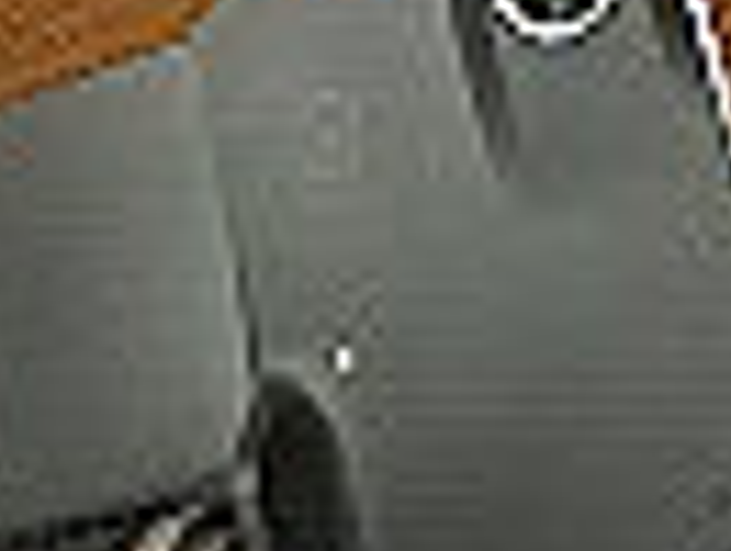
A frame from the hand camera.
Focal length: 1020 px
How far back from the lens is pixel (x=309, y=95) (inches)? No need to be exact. 19 inches
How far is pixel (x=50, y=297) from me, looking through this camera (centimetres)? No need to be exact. 56 centimetres
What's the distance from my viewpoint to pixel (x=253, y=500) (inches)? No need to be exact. 16 inches
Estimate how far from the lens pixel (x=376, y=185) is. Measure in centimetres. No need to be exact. 46 centimetres
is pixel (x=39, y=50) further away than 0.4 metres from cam yes
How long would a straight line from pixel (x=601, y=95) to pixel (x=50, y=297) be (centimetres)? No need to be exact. 30 centimetres
